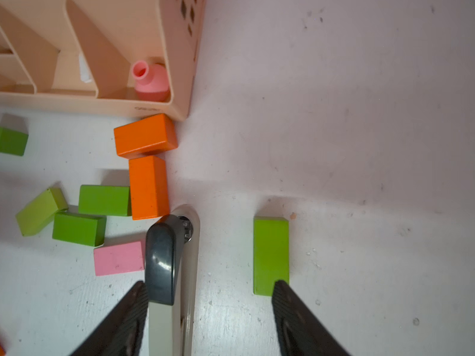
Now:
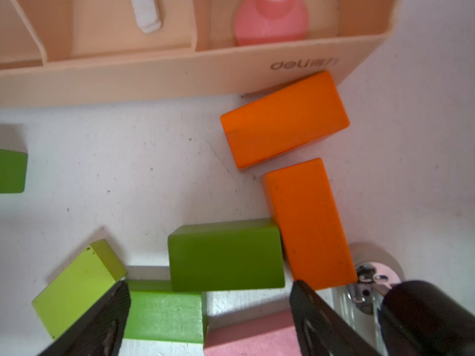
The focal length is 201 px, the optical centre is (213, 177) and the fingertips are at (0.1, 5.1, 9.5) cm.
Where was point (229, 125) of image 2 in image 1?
[116, 133]
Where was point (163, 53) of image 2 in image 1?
[82, 97]
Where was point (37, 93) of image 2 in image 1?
[34, 104]
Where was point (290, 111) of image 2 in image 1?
[143, 130]
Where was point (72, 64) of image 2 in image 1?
[46, 95]
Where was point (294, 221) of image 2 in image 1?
[136, 185]
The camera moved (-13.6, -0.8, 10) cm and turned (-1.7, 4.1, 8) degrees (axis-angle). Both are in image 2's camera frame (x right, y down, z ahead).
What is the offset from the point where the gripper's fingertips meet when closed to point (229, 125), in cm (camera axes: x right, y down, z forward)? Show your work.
Same point in image 1: (116, 133)
Lens distortion: small
With the camera's turn undone = (116, 133) rotated by (1.7, -4.1, -8) degrees = (91, 140)
Parallax in x = 91 - 229 = -138 px
Pixels from centre = 91 - 213 = -122 px
Depth = (focal length * move right - pixels from centre * move ahead) / parallax = (201 * (-13.6) - (-122) * 10) / (-138) = (-2733.6 - (-1220)) / (-138) = -1513.6 / (-138) = 11.0 cm
Right of the camera: about 0.9 cm
Down from the camera: about -2.6 cm
Offset = (right, down, depth) - fingertips = (0.9, -2.6, 11.0) - (0.1, 5.1, 9.5) = (0.8, -7.7, 1.5) cm
Between the fingers? no
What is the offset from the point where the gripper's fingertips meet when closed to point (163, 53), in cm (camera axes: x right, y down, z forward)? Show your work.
Same point in image 1: (82, 97)
Lens distortion: small
With the camera's turn undone = (82, 97) rotated by (1.7, -4.1, -8) degrees = (48, 107)
Parallax in x = 48 - 163 = -115 px
Pixels from centre = 48 - 213 = -165 px
Depth = (focal length * move right - pixels from centre * move ahead) / parallax = (201 * (-13.6) - (-165) * 10) / (-115) = (-2733.6 - (-1650)) / (-115) = -1083.6 / (-115) = 9.4 cm
Right of the camera: about -2.3 cm
Down from the camera: about -5.4 cm
Offset = (right, down, depth) - fingertips = (-2.3, -5.4, 9.4) - (0.1, 5.1, 9.5) = (-2.4, -10.5, -0.1) cm
Between the fingers? no
